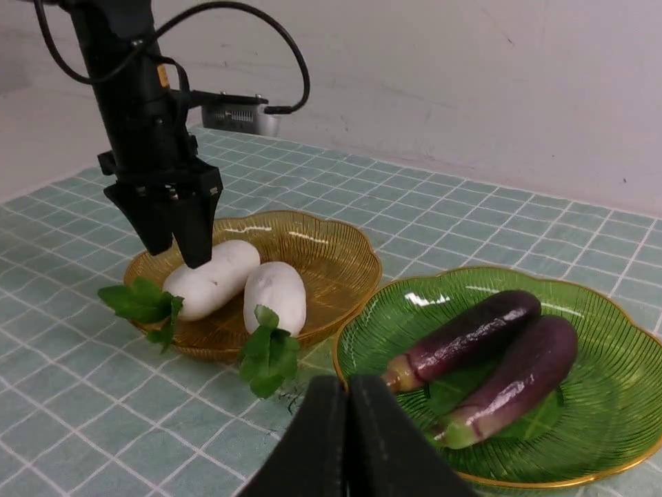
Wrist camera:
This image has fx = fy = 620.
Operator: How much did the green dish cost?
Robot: Can't tell from the photo
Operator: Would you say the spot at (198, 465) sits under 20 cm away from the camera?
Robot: no
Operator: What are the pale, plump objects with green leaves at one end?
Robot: They look like white radishes.
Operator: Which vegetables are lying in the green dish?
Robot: Two purple eggplants
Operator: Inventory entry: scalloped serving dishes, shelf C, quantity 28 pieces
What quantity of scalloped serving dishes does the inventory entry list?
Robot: The entry lists 28 pieces.
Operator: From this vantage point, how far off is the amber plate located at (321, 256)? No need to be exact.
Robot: about 68 cm
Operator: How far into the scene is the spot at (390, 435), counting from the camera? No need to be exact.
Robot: about 9 cm
